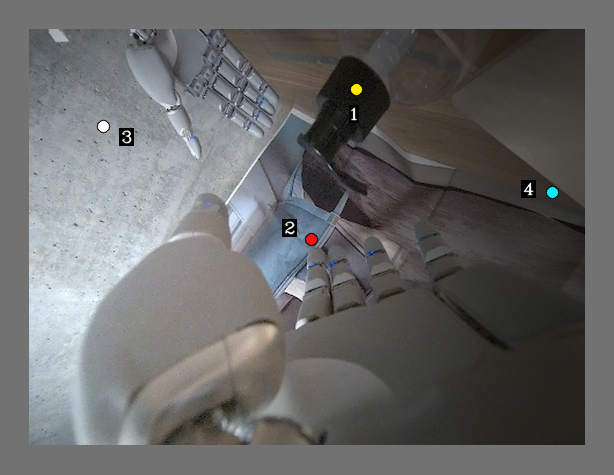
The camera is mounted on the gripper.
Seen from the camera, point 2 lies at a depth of 63.5 centimeters.
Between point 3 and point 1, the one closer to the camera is point 1.
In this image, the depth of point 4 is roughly 40.9 centimeters.
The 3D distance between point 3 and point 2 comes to 57.6 centimeters.
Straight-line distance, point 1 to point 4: 47.0 centimeters.
